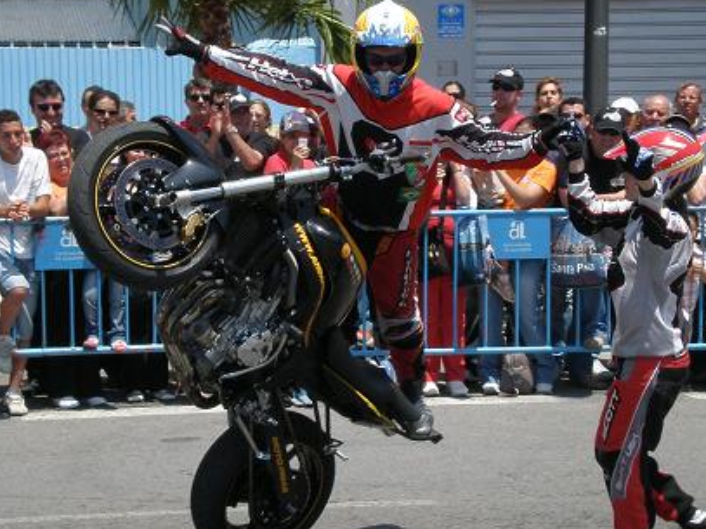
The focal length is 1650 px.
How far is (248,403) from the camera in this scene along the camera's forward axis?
6479 mm

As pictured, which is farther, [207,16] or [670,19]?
[670,19]

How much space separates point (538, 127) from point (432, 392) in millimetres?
4277

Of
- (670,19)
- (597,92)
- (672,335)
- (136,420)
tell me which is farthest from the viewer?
(670,19)

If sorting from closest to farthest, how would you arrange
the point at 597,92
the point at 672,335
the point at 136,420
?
the point at 672,335
the point at 136,420
the point at 597,92

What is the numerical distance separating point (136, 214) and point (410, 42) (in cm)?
141

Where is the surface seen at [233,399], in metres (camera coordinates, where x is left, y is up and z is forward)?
(0.47, -0.53, 6.46)

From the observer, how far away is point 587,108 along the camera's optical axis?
12.7 m

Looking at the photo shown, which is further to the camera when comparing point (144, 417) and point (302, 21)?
point (302, 21)

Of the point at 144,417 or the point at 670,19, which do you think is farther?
the point at 670,19

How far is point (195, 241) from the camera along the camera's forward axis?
6.36 m

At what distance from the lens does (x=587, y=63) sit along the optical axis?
1316cm

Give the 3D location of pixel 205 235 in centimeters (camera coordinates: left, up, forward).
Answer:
(57, 11, 635)

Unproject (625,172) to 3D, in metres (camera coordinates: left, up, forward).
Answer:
(-1.01, 0.34, 6.16)

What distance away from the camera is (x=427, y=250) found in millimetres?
10625

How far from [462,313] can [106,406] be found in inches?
93.5

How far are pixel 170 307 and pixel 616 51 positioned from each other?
1352 centimetres

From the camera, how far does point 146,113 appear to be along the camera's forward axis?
59.4 feet

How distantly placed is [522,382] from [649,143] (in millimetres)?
4690

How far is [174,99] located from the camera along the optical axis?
18197 mm

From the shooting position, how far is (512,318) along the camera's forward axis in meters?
10.9

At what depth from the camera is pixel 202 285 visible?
6414mm

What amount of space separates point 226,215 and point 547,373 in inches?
190
